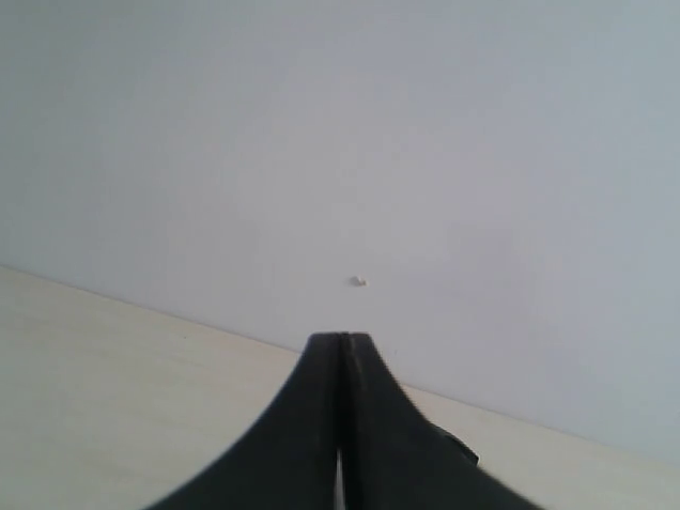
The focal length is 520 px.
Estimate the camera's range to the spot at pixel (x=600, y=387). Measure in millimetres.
The camera is separated from the spot at pixel (x=600, y=387) by 779 mm.
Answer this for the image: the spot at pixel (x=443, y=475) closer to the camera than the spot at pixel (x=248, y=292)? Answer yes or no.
Yes
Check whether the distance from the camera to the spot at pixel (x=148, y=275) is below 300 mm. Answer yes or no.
No
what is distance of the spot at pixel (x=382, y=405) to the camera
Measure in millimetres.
The camera is separated from the spot at pixel (x=382, y=405) by 86 mm.
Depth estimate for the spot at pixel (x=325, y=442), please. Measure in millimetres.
The distance from the camera to the spot at pixel (x=325, y=442) is 76 mm.
